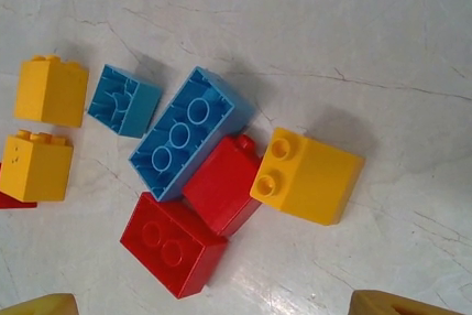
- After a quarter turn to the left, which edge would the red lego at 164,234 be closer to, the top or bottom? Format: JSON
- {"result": "bottom"}
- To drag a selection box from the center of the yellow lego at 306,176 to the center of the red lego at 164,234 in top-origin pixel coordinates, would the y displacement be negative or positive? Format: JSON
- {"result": "positive"}
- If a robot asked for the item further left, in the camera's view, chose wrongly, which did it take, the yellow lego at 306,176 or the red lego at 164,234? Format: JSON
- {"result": "the yellow lego"}
